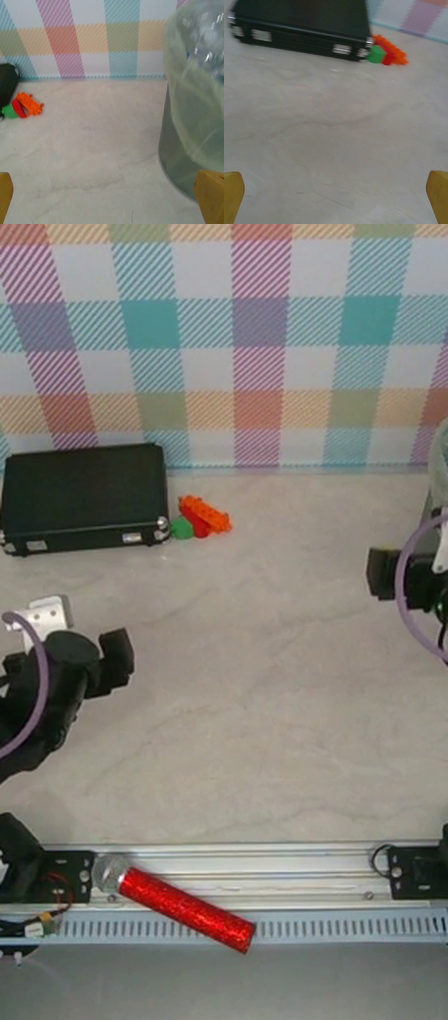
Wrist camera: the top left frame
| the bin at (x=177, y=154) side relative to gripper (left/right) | Right |
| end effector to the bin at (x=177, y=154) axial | 16.6 cm |
